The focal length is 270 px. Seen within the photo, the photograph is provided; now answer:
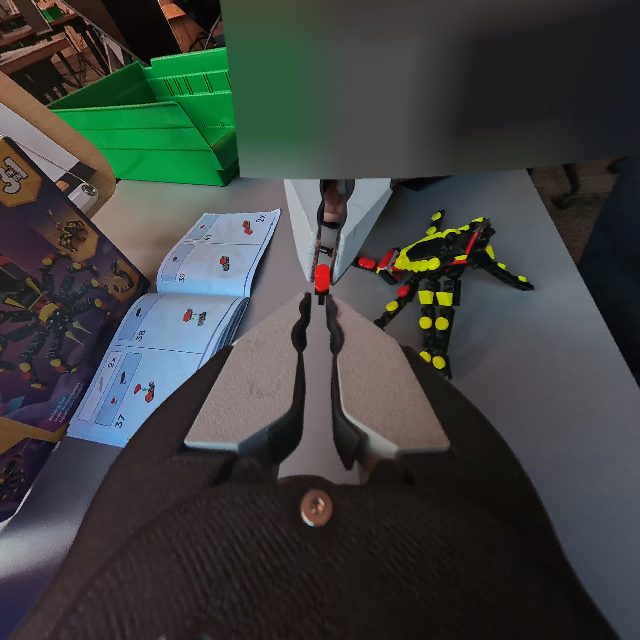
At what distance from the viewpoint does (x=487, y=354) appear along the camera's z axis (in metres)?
0.18

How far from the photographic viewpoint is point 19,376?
0.17 meters

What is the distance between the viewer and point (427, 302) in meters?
0.18

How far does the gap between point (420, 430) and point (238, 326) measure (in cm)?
19.0

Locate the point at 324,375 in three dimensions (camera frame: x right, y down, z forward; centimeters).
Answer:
(0.3, 4.0, 19.3)

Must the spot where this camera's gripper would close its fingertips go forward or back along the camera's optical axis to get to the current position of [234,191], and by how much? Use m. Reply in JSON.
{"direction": "forward", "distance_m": 0.213}

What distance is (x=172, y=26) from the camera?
733 millimetres

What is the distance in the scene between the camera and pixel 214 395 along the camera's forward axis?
0.250 feet

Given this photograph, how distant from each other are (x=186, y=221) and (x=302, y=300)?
0.978 feet

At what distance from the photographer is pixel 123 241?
0.34 m

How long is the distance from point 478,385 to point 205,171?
1.313 ft

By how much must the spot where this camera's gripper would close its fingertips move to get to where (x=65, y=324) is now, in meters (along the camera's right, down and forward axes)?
(-0.190, 0.018, 0.049)

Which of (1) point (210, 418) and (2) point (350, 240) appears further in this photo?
(2) point (350, 240)

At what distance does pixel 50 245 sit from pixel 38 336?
64 mm

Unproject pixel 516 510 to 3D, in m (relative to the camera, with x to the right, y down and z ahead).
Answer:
(0.039, 0.038, 0.053)

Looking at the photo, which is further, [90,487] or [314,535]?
[90,487]

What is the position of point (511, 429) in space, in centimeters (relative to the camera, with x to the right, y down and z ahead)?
(11.0, 6.3, 15.4)

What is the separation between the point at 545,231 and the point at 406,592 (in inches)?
11.40

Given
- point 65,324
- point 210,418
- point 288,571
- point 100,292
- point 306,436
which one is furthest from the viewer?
point 100,292

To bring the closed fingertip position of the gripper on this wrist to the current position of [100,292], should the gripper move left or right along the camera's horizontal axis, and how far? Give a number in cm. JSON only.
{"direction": "left", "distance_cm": 18.5}

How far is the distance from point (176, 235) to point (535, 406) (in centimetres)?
37.8

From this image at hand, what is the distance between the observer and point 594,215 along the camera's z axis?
118.0 cm

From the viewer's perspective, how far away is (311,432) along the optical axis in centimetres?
17.2

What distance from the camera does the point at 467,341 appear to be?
0.621 feet

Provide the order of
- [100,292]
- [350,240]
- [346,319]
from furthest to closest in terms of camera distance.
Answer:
[100,292], [350,240], [346,319]

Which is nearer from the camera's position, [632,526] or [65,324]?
[632,526]

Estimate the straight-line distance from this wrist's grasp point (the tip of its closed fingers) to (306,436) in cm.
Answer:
9.2
